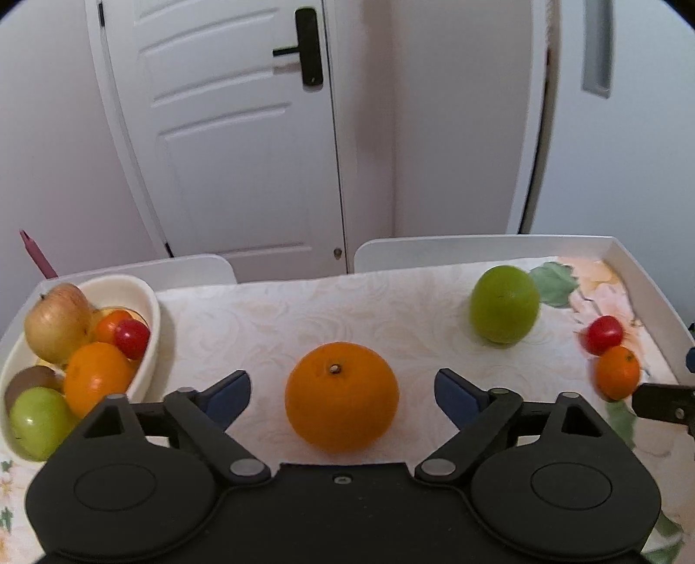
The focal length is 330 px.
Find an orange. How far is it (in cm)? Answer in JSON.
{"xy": [342, 397], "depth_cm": 14.9}
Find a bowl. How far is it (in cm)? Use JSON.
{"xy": [148, 304], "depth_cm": 23.0}
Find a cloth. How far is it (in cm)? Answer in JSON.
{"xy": [304, 313], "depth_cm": 24.9}
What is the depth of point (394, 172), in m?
1.058
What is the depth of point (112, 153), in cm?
87.5
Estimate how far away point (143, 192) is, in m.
1.043
